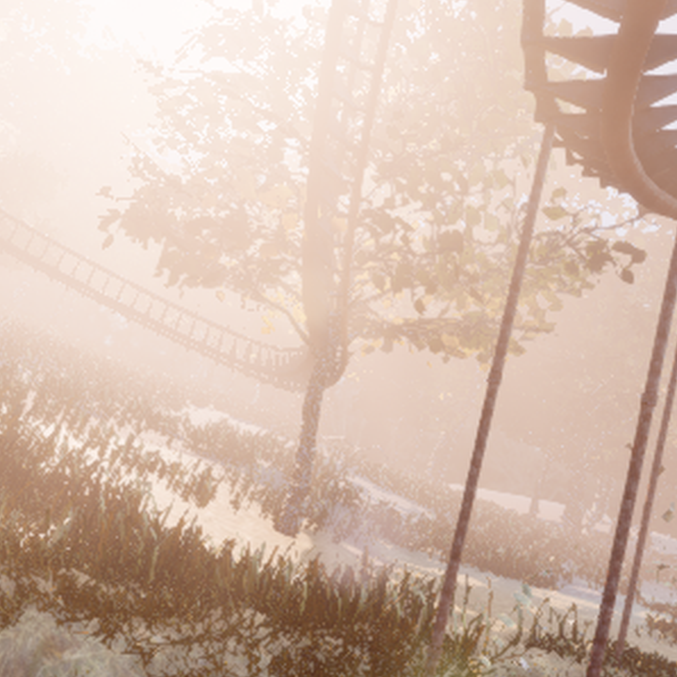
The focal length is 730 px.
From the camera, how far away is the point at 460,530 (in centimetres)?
1015

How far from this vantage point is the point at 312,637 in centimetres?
1092

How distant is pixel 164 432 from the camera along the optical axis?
31.9 metres

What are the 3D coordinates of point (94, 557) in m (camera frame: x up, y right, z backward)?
(-4.16, -4.59, -13.24)

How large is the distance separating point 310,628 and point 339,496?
22003 millimetres

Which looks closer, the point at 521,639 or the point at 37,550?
the point at 37,550

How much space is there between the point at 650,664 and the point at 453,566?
888 centimetres

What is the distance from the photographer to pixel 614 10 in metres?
7.55

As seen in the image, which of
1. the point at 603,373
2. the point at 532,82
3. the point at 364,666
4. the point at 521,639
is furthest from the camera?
the point at 603,373

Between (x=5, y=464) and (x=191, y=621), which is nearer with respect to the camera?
(x=191, y=621)

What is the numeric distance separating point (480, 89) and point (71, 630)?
21477 mm

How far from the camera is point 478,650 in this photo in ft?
47.8

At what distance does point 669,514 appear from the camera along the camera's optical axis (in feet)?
65.9

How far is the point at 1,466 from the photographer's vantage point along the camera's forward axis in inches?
649

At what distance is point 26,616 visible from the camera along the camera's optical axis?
29.5 ft

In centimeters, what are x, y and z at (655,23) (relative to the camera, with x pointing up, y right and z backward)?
(294, 301, -728)

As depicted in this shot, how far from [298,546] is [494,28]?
16094 millimetres

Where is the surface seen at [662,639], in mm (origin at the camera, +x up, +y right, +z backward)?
(-9811, 10466, -22859)

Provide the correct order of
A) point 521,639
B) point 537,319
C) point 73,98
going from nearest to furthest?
point 521,639
point 537,319
point 73,98

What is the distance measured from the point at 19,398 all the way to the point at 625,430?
5316 cm

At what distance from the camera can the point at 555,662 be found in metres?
15.0

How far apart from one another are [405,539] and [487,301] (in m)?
10.5
